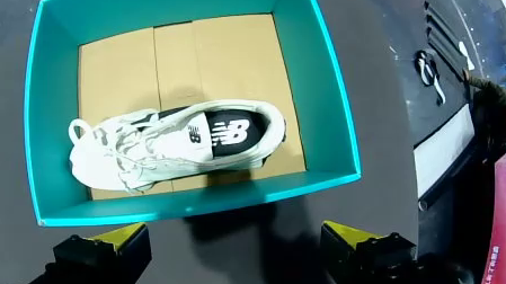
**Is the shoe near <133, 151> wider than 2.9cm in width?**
yes

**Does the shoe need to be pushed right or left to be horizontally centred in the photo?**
right

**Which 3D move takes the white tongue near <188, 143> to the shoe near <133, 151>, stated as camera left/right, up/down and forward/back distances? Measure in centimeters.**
6.8cm to the left, 0.9cm down and 0.4cm forward

